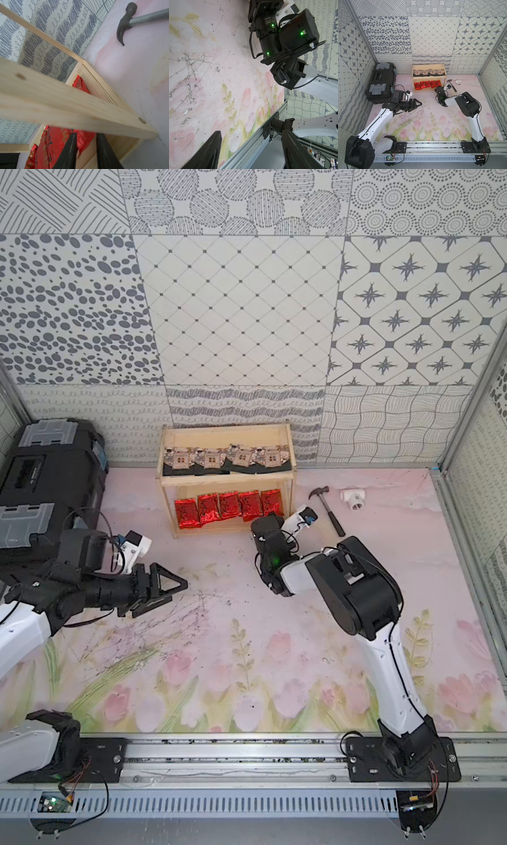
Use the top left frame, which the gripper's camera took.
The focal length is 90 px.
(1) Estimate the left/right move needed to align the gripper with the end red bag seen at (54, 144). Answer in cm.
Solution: Left by 4.5cm
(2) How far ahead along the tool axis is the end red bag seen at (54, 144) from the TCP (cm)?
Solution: Around 1.9cm
